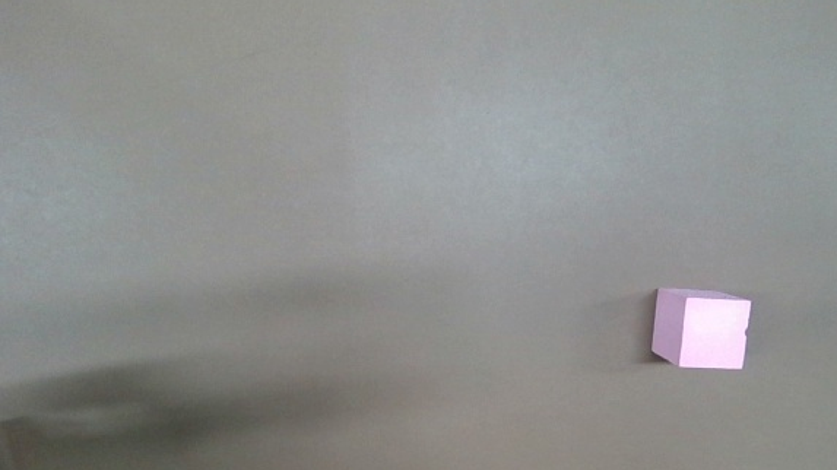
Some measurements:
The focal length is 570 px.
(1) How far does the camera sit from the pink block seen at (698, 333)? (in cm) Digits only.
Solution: 48.9
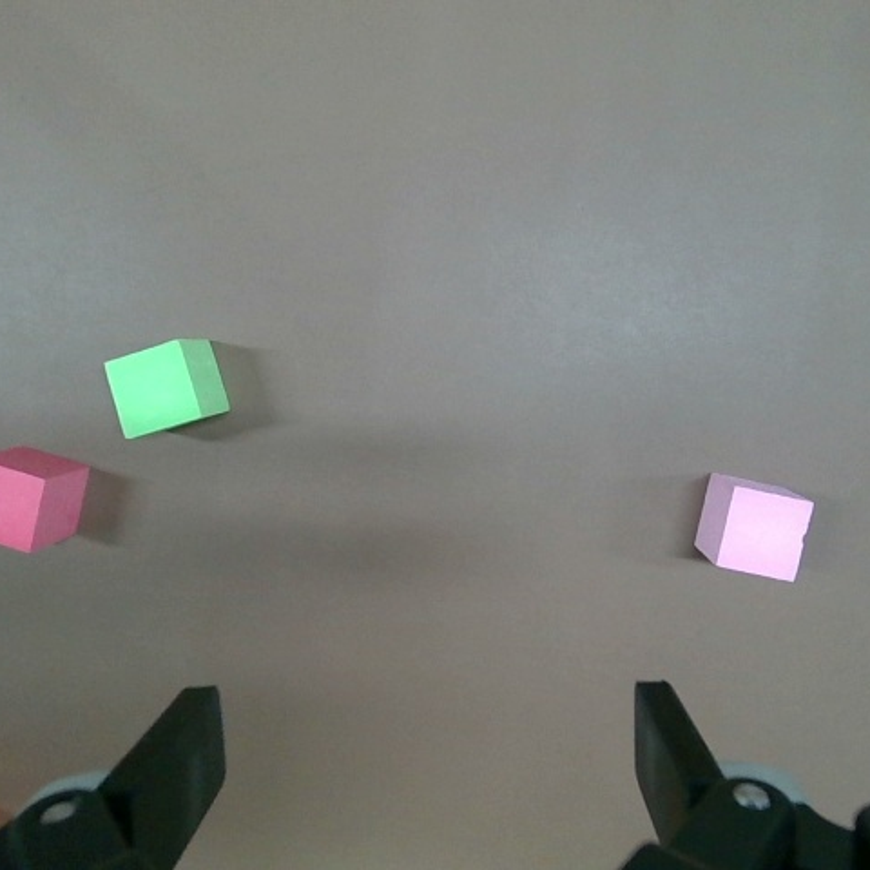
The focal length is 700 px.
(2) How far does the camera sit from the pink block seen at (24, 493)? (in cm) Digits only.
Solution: 51.7
